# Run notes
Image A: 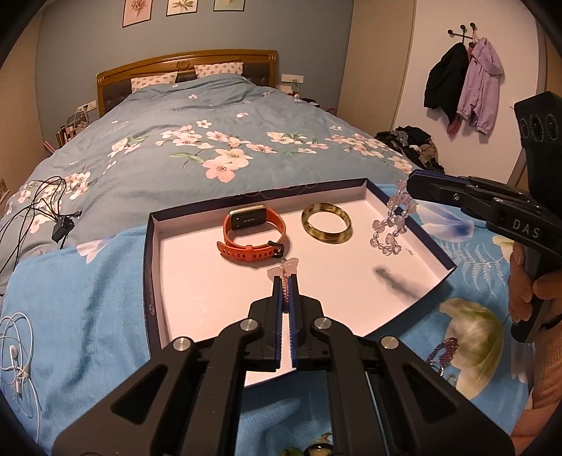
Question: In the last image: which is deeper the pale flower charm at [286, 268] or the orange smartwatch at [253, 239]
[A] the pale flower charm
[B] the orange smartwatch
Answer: [B] the orange smartwatch

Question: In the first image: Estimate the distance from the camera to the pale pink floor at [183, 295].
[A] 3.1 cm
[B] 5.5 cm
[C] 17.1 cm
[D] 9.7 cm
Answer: [C] 17.1 cm

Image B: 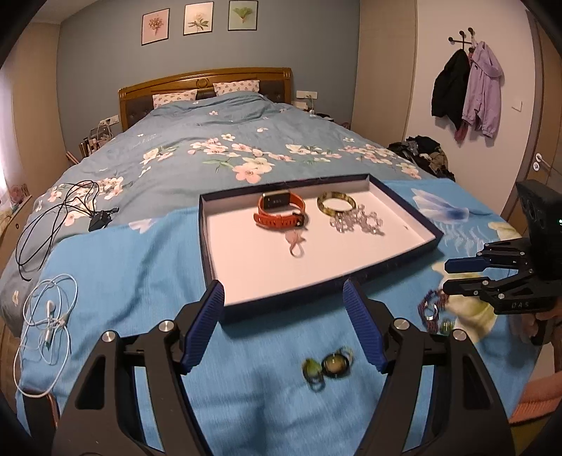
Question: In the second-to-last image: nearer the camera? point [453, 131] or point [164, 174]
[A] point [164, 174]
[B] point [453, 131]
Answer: [A] point [164, 174]

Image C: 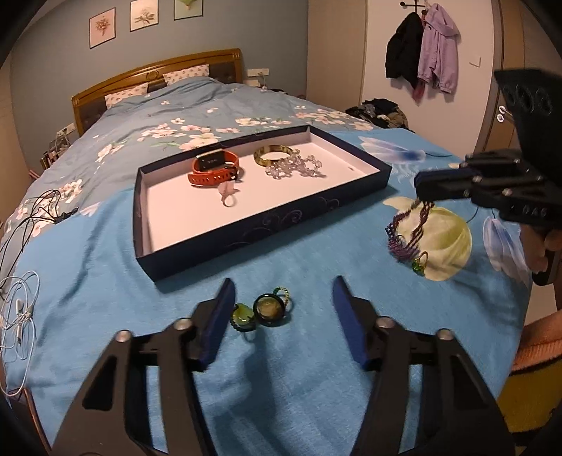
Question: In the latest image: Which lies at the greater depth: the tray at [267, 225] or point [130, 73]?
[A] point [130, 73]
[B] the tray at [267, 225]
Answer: [A] point [130, 73]

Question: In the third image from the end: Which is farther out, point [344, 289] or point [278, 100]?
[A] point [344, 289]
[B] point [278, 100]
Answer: [B] point [278, 100]

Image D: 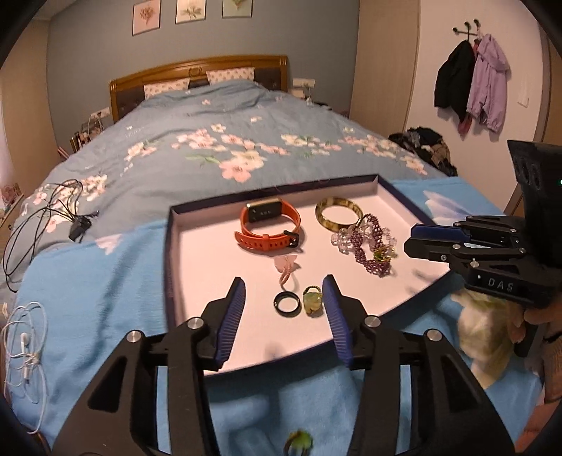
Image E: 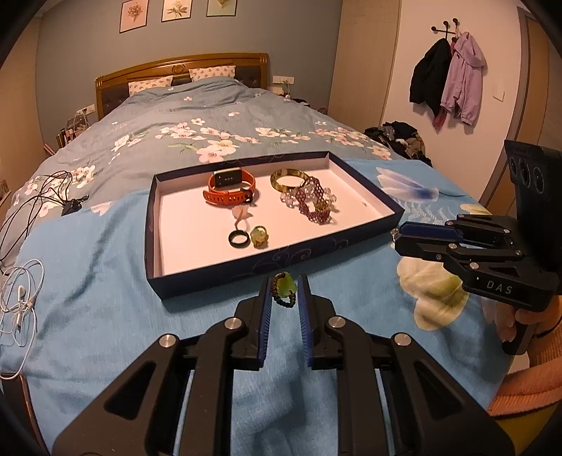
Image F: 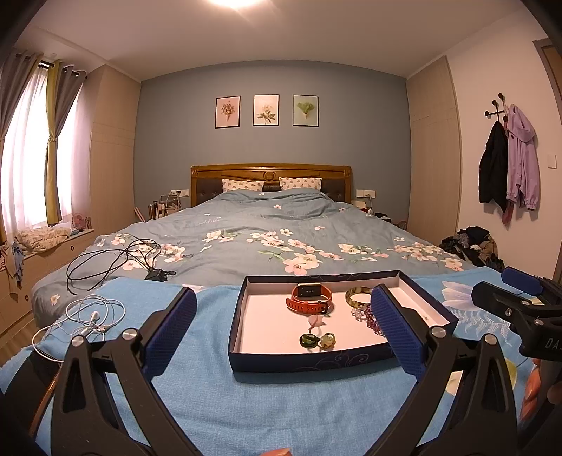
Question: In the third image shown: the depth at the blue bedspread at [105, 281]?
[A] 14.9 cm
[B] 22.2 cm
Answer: [A] 14.9 cm

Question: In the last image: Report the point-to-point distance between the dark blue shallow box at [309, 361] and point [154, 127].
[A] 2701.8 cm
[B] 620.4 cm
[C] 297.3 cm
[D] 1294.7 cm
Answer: [C] 297.3 cm

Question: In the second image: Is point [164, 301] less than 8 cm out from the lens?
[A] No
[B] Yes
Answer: [A] No

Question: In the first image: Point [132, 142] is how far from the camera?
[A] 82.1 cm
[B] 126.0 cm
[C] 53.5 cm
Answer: [C] 53.5 cm

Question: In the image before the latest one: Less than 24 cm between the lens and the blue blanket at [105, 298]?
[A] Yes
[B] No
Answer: [A] Yes

